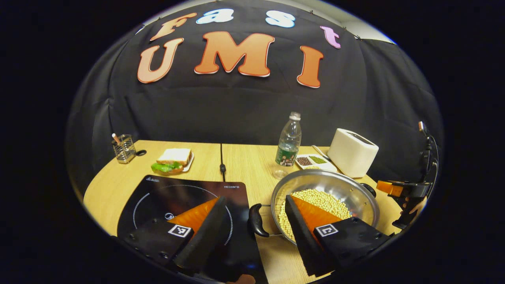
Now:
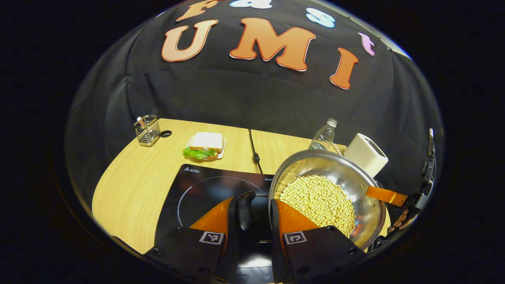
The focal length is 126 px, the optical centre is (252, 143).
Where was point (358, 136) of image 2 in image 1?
[339, 131]
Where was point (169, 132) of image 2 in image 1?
[144, 152]
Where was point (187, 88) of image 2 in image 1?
[161, 109]
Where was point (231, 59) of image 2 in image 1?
[196, 75]
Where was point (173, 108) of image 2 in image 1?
[150, 129]
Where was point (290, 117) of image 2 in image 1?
[263, 126]
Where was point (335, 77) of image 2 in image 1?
[302, 77]
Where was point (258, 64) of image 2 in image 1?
[222, 76]
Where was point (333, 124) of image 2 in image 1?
[297, 117]
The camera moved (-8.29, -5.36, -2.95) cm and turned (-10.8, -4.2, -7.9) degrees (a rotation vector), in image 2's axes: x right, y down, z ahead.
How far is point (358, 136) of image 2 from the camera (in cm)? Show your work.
Match in image 1: (339, 131)
Lens distortion: too large to triangulate
Depth ≈ 45.6 cm
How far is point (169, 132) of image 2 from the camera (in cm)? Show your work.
Match in image 1: (144, 152)
Lens distortion: too large to triangulate
Depth ≈ 48.8 cm
